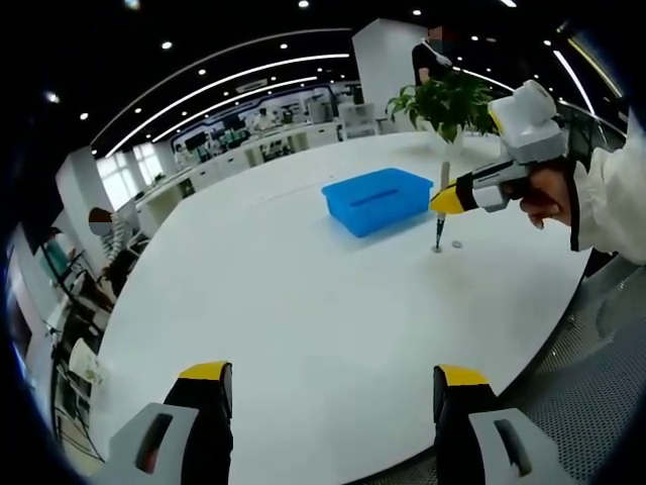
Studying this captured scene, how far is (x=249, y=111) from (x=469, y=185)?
19.355ft

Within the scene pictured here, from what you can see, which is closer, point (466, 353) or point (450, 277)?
point (466, 353)

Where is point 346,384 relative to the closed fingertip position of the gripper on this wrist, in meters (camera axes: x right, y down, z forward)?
(0.007, 0.049, 0.051)

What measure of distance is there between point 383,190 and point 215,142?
5505 mm

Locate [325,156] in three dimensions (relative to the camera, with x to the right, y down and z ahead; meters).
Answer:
(-0.038, -0.432, 0.789)

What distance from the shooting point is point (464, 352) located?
162mm

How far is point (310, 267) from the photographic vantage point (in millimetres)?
293

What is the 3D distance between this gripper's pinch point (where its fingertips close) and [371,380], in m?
0.073

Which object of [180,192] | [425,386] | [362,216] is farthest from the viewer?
[180,192]

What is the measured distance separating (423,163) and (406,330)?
561mm

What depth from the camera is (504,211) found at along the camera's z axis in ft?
1.032

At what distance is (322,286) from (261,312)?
3.24 inches

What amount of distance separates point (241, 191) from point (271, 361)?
2.054ft

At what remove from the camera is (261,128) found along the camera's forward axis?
425.2 centimetres

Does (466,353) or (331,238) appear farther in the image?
(331,238)

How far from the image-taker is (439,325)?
7.49 inches

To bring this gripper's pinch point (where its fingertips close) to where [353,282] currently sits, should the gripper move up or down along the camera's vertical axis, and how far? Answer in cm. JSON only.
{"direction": "up", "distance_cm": 3.4}

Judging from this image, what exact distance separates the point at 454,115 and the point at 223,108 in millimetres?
5831

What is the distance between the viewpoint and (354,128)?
7.763ft

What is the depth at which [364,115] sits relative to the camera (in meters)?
2.278

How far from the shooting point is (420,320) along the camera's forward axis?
0.200 m

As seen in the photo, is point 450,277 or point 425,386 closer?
point 425,386

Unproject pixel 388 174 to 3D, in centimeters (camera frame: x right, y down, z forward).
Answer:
(10.9, -18.1, 40.2)

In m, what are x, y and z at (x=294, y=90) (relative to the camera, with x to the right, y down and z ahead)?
(-1.048, -4.424, 4.085)

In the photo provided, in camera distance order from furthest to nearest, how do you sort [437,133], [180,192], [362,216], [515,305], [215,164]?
[180,192] > [215,164] > [437,133] > [362,216] > [515,305]

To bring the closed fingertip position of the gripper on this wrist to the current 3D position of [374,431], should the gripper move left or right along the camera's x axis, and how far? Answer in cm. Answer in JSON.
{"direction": "right", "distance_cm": 2.9}

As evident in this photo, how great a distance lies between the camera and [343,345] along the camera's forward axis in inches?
7.78
